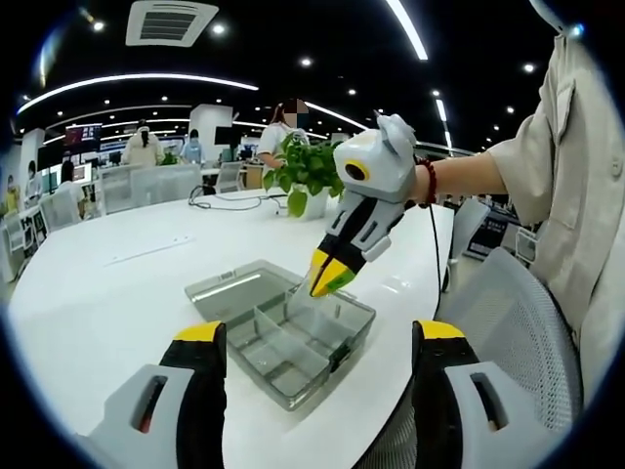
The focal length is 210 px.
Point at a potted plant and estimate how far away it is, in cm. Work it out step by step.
Position in the image: (307, 176)
Endpoints: (296, 216), (311, 145)
Apparent span = sqrt((311 - 296)**2 + (216 - 145)**2) = 73 px
Physical span ~ 26.3 cm
Depth = focal length * physical span / apparent span = 210 * 26.3 / 73 = 75.7 cm
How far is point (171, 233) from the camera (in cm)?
52.0
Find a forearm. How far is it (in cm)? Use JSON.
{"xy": [467, 175], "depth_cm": 20.5}
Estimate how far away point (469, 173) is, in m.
0.204
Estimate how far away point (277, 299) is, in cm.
26.5
